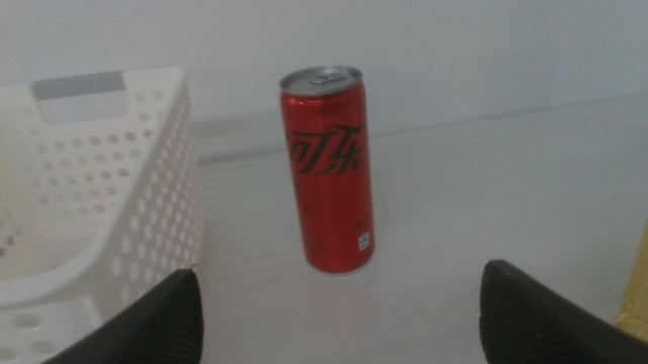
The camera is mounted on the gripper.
How deep is the red cola can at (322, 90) relative to the fingertips, in the gripper's pointing direction? (Unit: centimetres) Digits only. 17.5
Distance, please: fingertips to the yellow bottle. (Unit: centimetres) Digits only. 23.8
Robot, how far up or down in your own frame do you need to shift to line up with the red cola can? (Unit: centimetres) Digits only. Use signs: + is up. 2.1
Measure the sideways offset of the red cola can from the jaws. (Unit: centimetres) Digits only. Positive means right. -0.5
